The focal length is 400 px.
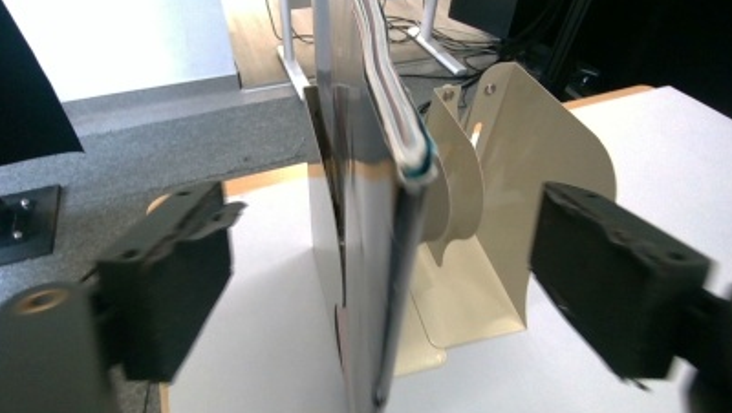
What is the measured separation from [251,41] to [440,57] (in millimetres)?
1007

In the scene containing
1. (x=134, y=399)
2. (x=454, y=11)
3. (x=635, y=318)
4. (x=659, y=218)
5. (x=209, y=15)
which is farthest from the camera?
(x=454, y=11)

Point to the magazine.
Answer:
(372, 220)

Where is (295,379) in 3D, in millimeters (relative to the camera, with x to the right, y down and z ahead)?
(-54, 133, 301)

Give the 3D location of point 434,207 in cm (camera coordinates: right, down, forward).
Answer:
(4.5, 0.1, 26.4)

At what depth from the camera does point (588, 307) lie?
8.4 centimetres

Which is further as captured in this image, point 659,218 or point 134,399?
point 134,399

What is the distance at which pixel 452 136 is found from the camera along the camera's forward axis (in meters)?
0.282

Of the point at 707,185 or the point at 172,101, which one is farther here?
the point at 172,101

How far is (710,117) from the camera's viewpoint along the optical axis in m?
0.585

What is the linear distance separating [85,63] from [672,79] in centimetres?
216.2

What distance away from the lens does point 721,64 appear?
1305 mm

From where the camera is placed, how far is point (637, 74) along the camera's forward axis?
5.120 feet

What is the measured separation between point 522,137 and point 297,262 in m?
0.224

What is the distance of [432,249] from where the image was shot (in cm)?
35.7

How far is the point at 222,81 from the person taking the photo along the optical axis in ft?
5.620

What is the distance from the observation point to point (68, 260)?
1.129 m

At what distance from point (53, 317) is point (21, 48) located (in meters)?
1.185

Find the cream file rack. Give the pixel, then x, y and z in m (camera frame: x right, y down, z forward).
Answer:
(518,165), at (0.120, -0.032, 0.316)
